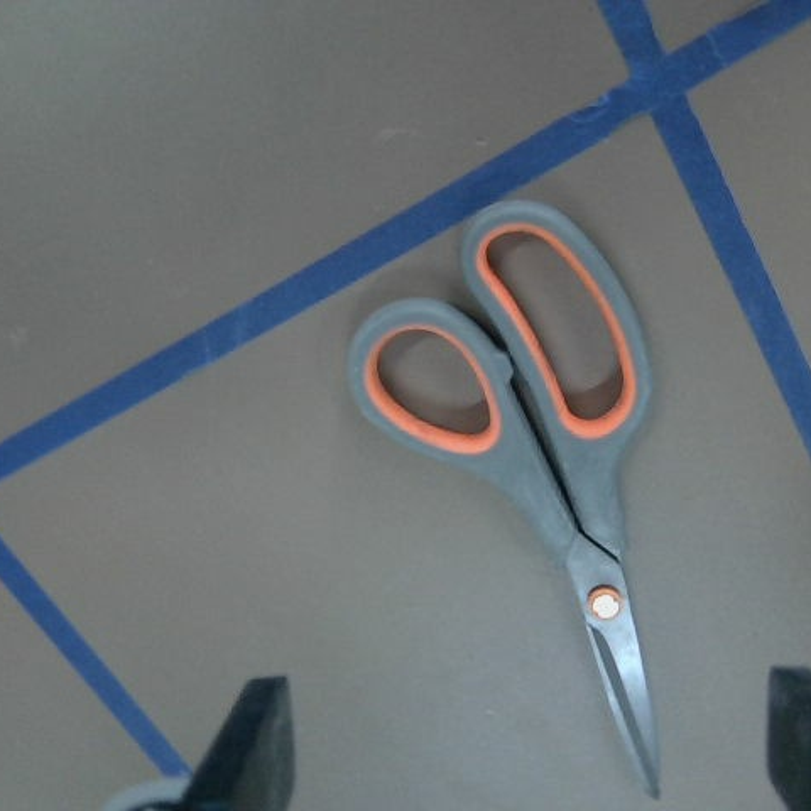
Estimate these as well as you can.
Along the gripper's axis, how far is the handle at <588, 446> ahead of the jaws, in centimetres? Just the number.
6.2
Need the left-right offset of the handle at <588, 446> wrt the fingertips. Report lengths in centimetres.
2.1 right
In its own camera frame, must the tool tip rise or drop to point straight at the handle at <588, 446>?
up
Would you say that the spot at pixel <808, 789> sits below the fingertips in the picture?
yes
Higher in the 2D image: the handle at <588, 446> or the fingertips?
the handle at <588, 446>
